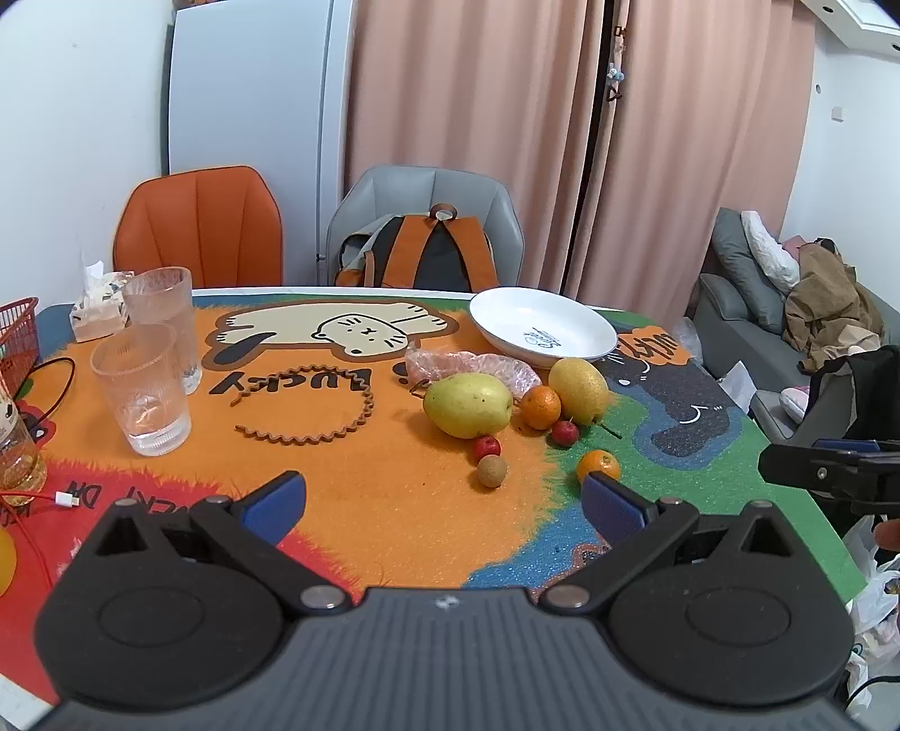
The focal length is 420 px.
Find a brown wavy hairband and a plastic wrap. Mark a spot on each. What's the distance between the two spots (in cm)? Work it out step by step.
Brown wavy hairband: at (351, 377), depth ≈ 45.0 cm
Plastic wrap: at (432, 366), depth ≈ 43.9 cm
Gap across the image ≈ 9.0 cm
Depth gap = 45.0 − 43.9 = 1.1 cm
Total distance = √(gap across the image² + depth gap²) = √(9.0² + 1.1²) = 9.1 cm
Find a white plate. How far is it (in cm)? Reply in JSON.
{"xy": [535, 326], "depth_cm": 59.6}
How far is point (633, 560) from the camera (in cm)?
6.8
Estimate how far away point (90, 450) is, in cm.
29.6
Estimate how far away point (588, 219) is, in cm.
165.9
